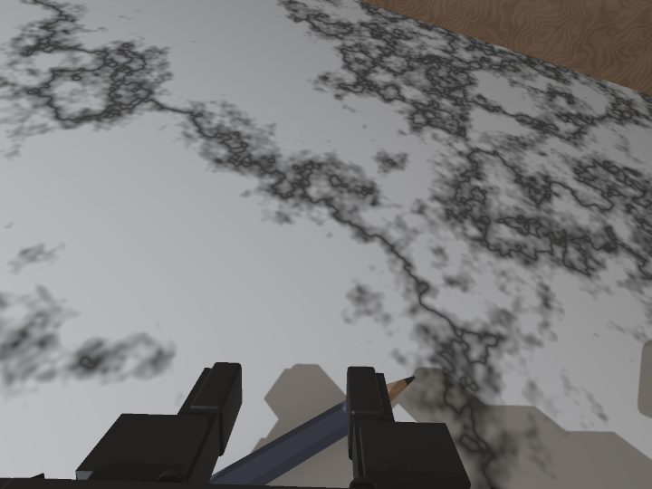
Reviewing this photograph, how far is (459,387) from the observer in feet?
0.556

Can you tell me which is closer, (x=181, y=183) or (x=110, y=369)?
(x=110, y=369)

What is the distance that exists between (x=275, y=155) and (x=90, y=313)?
0.125m

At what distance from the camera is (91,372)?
0.149 metres

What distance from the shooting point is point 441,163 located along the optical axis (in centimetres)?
25.8

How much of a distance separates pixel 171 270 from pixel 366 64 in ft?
0.739

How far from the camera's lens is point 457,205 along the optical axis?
0.778ft

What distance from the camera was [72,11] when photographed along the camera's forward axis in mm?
294

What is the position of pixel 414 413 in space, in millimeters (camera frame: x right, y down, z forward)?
(34, 65, 160)

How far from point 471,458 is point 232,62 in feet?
0.893

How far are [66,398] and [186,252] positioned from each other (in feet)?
0.235

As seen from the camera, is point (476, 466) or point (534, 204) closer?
point (476, 466)

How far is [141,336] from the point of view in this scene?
160 mm

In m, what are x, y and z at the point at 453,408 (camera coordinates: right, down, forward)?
(0.050, 0.065, 0.163)

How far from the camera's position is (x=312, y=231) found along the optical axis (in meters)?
0.207

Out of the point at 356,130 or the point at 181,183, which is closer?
the point at 181,183

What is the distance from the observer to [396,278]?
19.8 centimetres
